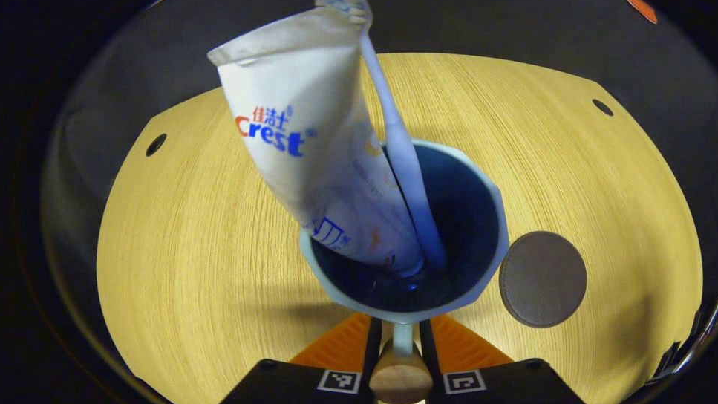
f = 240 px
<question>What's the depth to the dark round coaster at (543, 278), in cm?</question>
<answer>It's roughly 14.0 cm from the lens.</answer>
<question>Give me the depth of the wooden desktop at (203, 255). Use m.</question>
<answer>Estimated at 0.197 m.</answer>
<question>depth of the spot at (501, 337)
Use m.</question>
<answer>I'd estimate 0.128 m.</answer>
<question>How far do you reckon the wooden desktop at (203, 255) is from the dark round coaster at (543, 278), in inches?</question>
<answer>The distance is about 12.3 in.</answer>
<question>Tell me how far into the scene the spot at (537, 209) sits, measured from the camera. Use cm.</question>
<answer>It's roughly 17.2 cm from the lens.</answer>
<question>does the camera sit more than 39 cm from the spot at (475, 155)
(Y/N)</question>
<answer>N.</answer>
